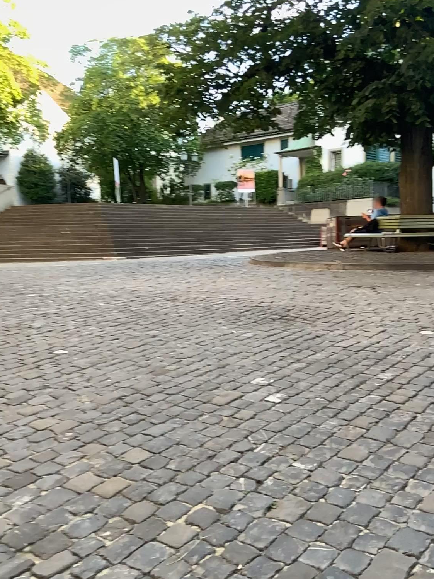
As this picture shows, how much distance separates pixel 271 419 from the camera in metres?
3.53

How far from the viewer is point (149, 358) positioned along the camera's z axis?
488 cm

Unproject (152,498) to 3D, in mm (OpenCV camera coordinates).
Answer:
(-278, 904, 2664)

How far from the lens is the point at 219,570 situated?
2.13 meters

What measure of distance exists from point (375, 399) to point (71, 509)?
6.62ft

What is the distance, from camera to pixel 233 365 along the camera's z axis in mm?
4653

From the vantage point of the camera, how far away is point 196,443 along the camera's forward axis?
3231mm

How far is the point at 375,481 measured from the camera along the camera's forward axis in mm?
2747

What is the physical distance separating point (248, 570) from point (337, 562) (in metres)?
0.32

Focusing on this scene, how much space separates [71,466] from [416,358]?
111 inches

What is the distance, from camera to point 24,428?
137 inches

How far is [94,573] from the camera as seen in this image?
2154 millimetres

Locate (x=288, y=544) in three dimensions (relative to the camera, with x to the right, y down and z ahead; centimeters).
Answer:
(27, 95, 228)

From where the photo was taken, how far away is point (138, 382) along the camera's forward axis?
429 centimetres

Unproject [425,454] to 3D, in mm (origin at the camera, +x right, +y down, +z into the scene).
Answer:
(1017, 809, 2998)
